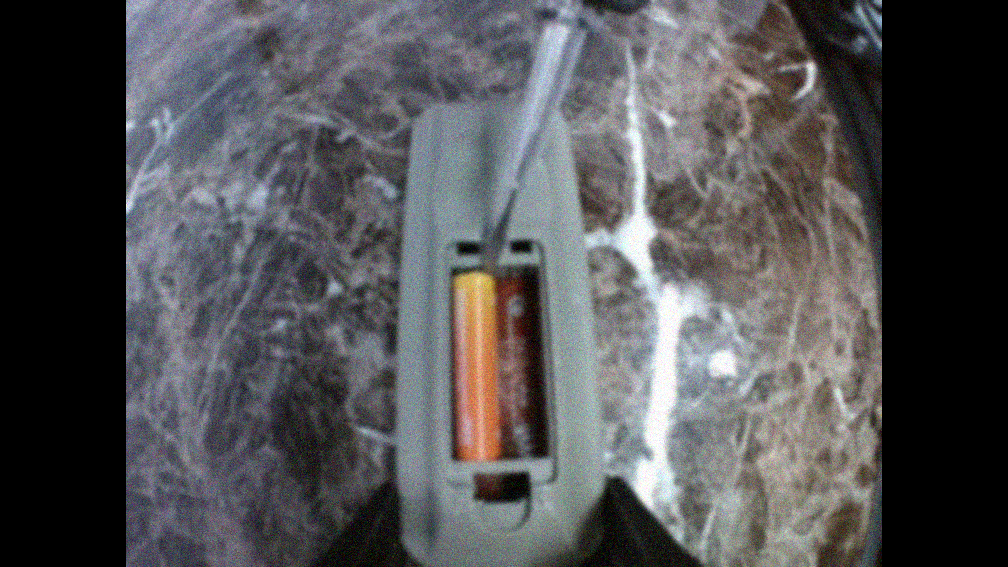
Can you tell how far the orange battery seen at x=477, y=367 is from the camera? 88 mm
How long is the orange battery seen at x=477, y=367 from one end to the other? 43 mm
